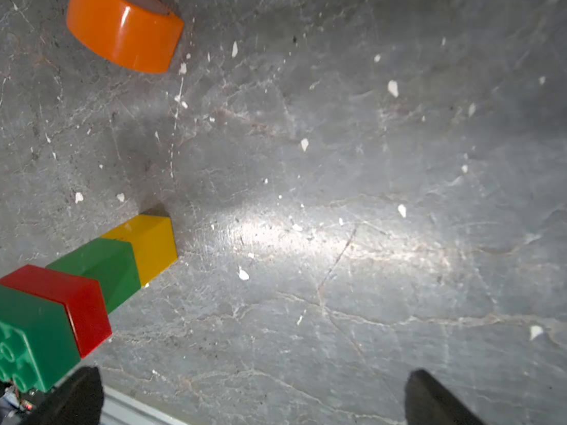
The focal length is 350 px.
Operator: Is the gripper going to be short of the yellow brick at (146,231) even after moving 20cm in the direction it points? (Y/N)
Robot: N
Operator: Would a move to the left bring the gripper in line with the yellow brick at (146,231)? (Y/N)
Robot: Y
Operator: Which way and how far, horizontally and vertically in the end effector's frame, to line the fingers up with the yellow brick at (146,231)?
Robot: 7.6cm left / 4.1cm down
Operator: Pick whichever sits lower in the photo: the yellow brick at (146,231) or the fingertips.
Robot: the fingertips
